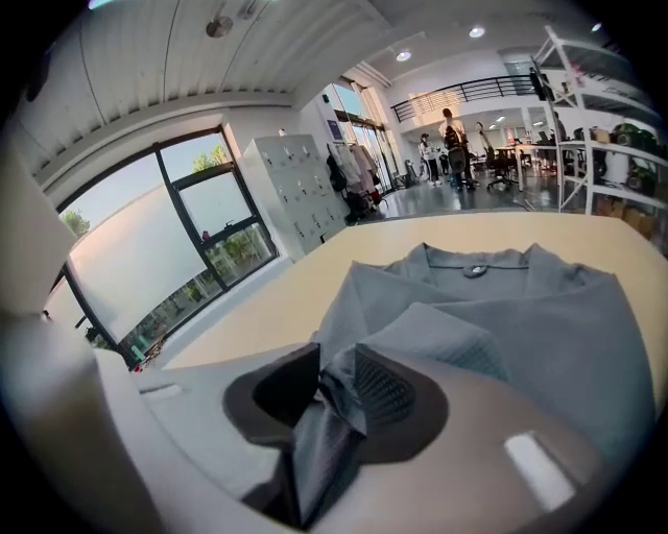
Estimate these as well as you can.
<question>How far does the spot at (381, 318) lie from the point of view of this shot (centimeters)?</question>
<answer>Approx. 17.7 centimeters</answer>
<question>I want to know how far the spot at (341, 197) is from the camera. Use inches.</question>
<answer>Approx. 112.1 inches</answer>
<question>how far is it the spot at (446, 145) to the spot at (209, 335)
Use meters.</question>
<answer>Approx. 3.719 meters</answer>
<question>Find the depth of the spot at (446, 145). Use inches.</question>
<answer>Approx. 80.7 inches</answer>
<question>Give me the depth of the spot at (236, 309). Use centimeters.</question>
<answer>Approx. 37.4 centimeters</answer>
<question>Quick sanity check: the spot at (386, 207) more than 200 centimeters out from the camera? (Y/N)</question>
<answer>Y</answer>
